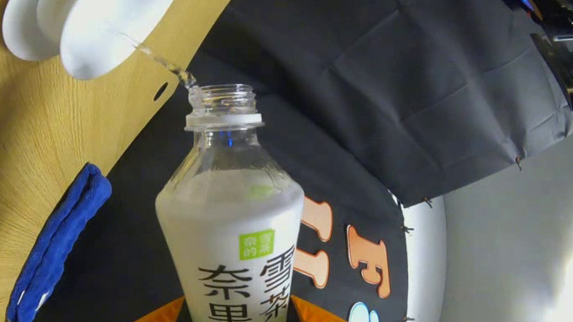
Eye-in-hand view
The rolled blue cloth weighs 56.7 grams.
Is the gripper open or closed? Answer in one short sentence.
The gripper looks closed around the bottle.
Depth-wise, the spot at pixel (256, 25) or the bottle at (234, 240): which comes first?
The bottle at (234, 240).
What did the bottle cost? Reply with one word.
Unknown
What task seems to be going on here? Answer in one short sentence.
Clear liquid is being poured from a bottle into a white container.
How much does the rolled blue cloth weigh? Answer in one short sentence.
The rolled blue cloth weighs 56.7 grams.
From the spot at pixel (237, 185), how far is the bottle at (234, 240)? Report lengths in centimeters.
About 2.0 cm.
